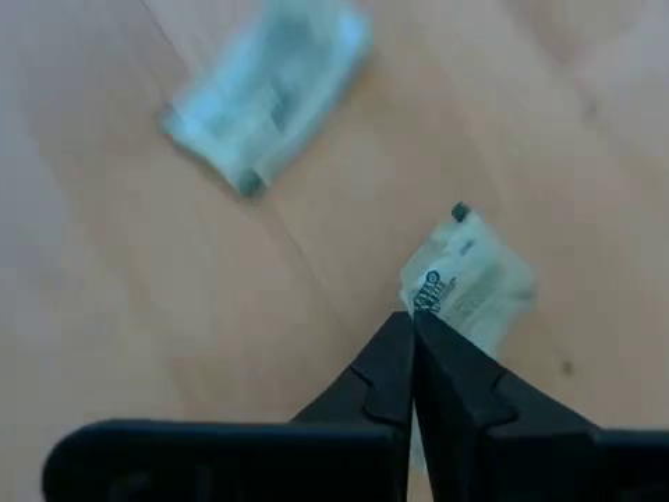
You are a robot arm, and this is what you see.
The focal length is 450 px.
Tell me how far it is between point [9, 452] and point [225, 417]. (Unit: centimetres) Around 5.4 cm.
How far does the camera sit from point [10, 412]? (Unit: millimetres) It's roughly 118 mm from the lens.
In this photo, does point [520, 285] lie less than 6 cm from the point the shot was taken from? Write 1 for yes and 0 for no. 0
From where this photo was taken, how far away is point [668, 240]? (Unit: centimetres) 12.3 cm, roughly.
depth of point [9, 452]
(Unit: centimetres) Roughly 11.6 cm from the viewpoint.
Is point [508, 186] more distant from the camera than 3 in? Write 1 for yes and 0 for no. 1
